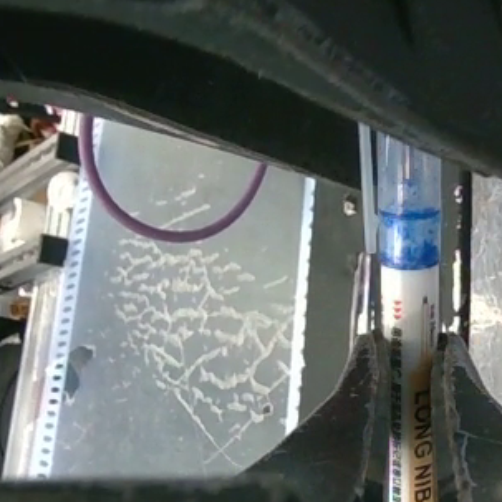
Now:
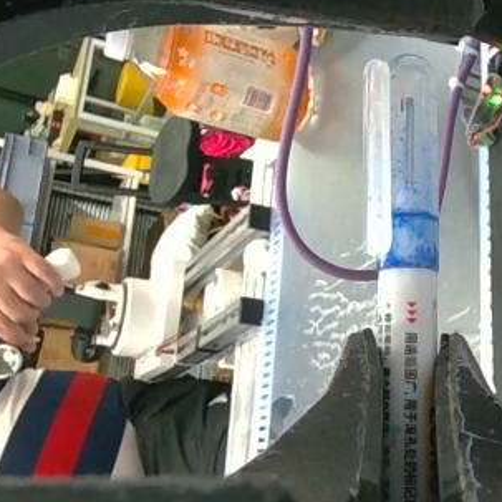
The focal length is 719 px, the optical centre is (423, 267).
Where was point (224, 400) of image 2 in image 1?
[16, 341]
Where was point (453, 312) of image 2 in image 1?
[269, 279]
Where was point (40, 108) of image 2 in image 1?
out of view
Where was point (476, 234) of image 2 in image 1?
[302, 202]
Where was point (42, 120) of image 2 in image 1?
out of view
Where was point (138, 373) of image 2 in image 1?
out of view
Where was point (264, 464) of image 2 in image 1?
on the gripper
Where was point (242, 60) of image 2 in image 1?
out of view
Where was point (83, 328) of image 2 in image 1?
out of view
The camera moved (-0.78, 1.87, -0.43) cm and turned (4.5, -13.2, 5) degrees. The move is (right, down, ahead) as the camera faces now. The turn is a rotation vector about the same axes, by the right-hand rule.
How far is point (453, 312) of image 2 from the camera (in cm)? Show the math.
Same point in image 1: (269, 279)
Lens distortion: small
Without the rotation = (269, 279) rotated by (-4.5, 13.2, -5) degrees = (441, 341)
Shift in y = 341 − 312 = 29 px
Pixels from centre = 341 − 267 = 74 px
Depth = (focal length × move down − pixels from centre × move ahead) ÷ shift = (719 × 1.87 − 74 × (-0.43)) ÷ 29 = (1344.53 − (-31.82)) ÷ 29 = 1376.35 ÷ 29 = 47.5 cm
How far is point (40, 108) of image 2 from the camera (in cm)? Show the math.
Same point in image 1: out of view, so can't triangulate
Depth ≈ 437.9 cm
